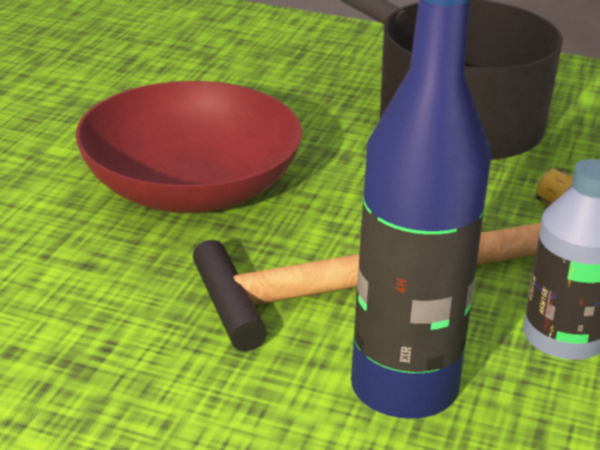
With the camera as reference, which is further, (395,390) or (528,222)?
(528,222)

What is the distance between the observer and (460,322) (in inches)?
28.95

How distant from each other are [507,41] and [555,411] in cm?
49.8

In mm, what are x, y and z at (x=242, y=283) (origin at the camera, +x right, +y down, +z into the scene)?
(-43, 44, 848)

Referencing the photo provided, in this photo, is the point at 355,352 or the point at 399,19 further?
the point at 399,19

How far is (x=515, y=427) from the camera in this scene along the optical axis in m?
0.760

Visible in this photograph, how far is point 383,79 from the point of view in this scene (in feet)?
3.596

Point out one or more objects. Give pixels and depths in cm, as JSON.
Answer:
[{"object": "bowl", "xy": [188, 144], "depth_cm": 105.7}]

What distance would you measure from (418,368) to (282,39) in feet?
2.089

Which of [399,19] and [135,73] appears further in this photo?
[135,73]

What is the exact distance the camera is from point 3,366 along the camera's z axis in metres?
0.797

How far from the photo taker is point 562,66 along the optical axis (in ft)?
4.111

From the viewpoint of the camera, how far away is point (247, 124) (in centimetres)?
105.5

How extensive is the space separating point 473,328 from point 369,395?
123 mm

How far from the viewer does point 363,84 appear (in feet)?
3.930

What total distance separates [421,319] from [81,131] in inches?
15.69

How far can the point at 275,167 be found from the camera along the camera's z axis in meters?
0.932

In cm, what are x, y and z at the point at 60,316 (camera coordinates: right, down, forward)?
(-17.8, 6.8, 84.7)
